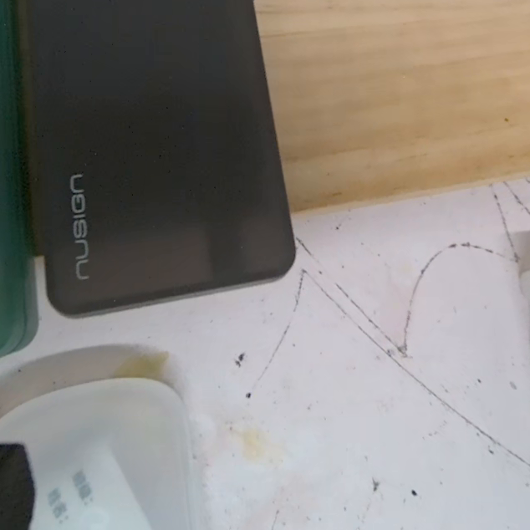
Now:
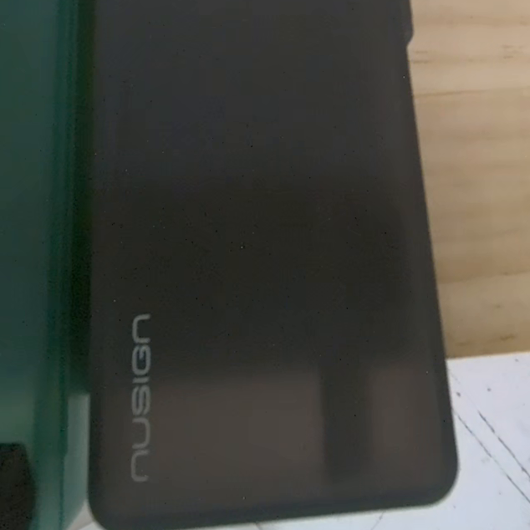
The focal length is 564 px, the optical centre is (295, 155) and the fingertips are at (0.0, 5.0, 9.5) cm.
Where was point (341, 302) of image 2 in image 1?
[215, 165]
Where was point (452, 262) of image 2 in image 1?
[296, 147]
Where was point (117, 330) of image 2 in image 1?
[58, 185]
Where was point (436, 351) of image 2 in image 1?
[282, 198]
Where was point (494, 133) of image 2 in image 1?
[323, 60]
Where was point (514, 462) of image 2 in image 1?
[363, 316]
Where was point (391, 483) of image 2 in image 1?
[253, 268]
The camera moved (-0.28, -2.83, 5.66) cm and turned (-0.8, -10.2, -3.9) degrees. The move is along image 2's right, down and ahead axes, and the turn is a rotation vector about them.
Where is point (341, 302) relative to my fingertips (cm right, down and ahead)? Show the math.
Match in image 1: (215, 165)
Lens distortion: small
Corrected for the turn = (215, 165) rotated by (0.8, 10.2, 3.9) degrees = (316, 155)
Shift in y = 155 − 302 = -147 px
Pixels from centre = 155 − 155 = 0 px
Depth = (focal length × move down − pixels from centre × move ahead) / shift = (564 × (-2.83) − 0 × 5.66) / (-147) = (-1596.12 − 0) / (-147) = -1596.12 / (-147) = 10.9 cm
Right of the camera = (x − centre x) × depth / focal length = (341 − 295) × 10.9 / 564 = 0.9 cm
Down from the camera = (y − centre y) × depth / focal length = (302 − 155) × 10.9 / 564 = 2.8 cm
Offset = (right, down, depth) − fingertips = (0.9, 2.8, 10.9) − (0.0, 5.0, 9.5) = (0.9, -2.2, 1.4) cm
Would the fingertips close on that exact spot? no
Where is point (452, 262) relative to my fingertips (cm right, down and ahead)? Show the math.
Match in image 1: (296, 147)
Lens distortion: small
Corrected for the turn = (296, 147) rotated by (0.8, 10.2, 3.9) degrees = (398, 142)
Shift in y = 142 − 262 = -120 px
Pixels from centre = 142 − 155 = -13 px
Depth = (focal length × move down − pixels from centre × move ahead) / shift = (564 × (-2.83) − (-13) × 5.66) / (-120) = (-1596.12 − (-73.58)) / (-120) = -1522.54 / (-120) = 12.7 cm
Right of the camera = (x − centre x) × depth / focal length = (452 − 295) × 12.7 / 564 = 3.5 cm
Down from the camera = (y − centre y) × depth / focal length = (262 − 155) × 12.7 / 564 = 2.4 cm
Offset = (right, down, depth) − fingertips = (3.5, 2.4, 12.7) − (0.0, 5.0, 9.5) = (3.5, -2.6, 3.2) cm
Would the fingertips close on that exact spot? no
